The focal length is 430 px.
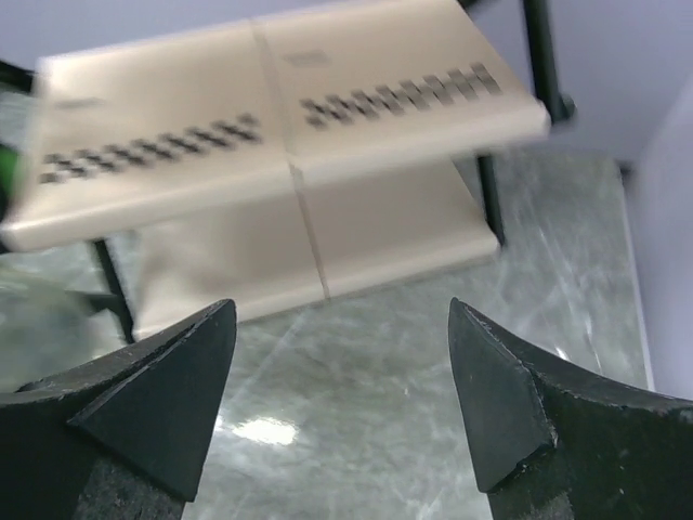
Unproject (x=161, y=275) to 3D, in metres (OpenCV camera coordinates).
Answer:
(-0.245, 0.022, 0.538)

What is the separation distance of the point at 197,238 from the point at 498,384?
0.535m

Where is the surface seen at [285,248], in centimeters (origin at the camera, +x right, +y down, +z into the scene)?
(-9.0, -1.2, 55.3)

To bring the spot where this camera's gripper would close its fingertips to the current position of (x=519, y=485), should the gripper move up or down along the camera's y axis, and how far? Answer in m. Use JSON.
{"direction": "down", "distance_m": 0.027}

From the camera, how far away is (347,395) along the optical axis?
0.473m

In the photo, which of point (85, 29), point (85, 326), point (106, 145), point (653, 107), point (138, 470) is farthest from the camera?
point (85, 29)

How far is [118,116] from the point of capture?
0.398 meters

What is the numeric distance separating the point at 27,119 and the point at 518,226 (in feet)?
2.823

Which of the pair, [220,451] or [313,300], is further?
[313,300]

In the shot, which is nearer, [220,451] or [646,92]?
[220,451]

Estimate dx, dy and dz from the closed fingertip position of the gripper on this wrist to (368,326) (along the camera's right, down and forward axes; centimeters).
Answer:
(2.2, 6.4, 36.7)

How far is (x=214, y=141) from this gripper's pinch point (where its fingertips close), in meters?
0.279

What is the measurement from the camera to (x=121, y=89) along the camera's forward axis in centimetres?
41.8

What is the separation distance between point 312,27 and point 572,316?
447 millimetres

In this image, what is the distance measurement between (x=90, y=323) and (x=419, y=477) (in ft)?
1.103

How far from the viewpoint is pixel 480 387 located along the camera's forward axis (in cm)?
10.7

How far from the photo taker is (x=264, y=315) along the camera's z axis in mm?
524

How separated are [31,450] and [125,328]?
19.49 inches

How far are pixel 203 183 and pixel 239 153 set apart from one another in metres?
0.042

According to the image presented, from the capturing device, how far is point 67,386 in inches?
2.97

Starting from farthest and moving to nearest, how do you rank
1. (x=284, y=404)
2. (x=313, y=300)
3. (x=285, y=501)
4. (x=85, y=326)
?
(x=313, y=300) → (x=284, y=404) → (x=285, y=501) → (x=85, y=326)

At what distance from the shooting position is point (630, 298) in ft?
1.711

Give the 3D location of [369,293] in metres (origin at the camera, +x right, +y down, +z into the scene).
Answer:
(0.019, 0.044, 0.540)

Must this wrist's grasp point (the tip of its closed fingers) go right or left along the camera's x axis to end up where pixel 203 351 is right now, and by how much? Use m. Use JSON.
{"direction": "left", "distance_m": 0.037}

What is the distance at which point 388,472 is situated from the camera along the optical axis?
42.9 centimetres

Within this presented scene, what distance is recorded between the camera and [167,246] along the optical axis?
563 millimetres

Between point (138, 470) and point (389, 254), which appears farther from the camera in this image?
point (389, 254)
